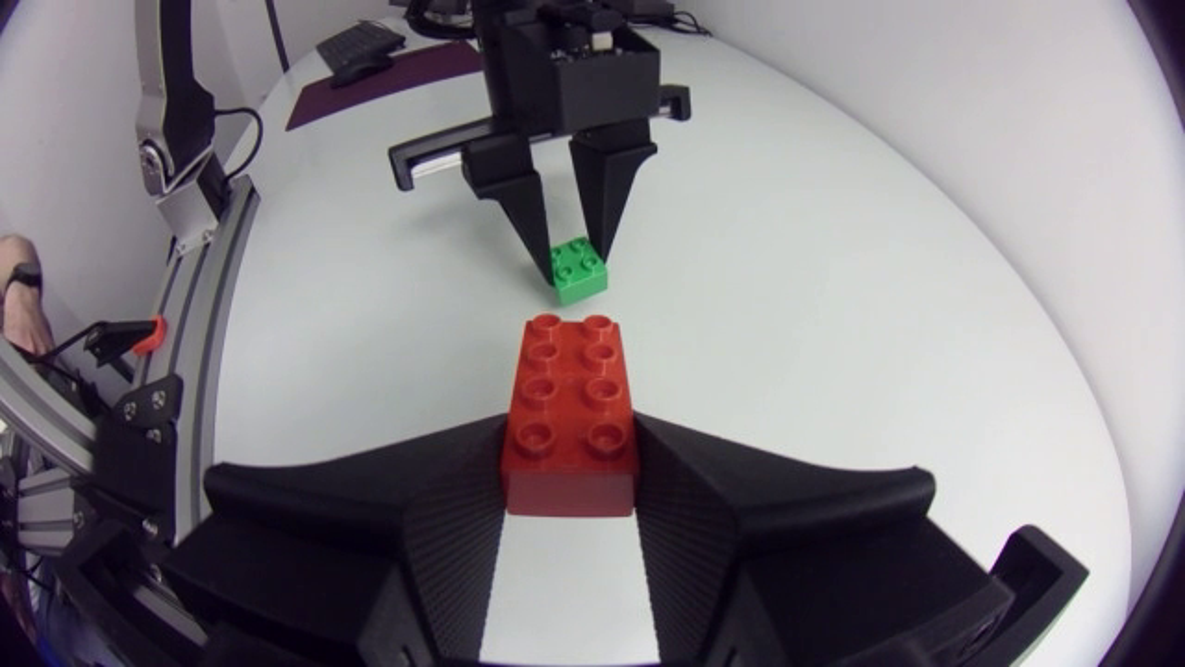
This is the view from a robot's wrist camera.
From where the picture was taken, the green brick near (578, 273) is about two hundred forty-four millimetres away.
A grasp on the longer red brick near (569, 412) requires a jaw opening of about thirty-two millimetres.
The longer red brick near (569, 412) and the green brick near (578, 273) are one hundred forty-three millimetres apart.
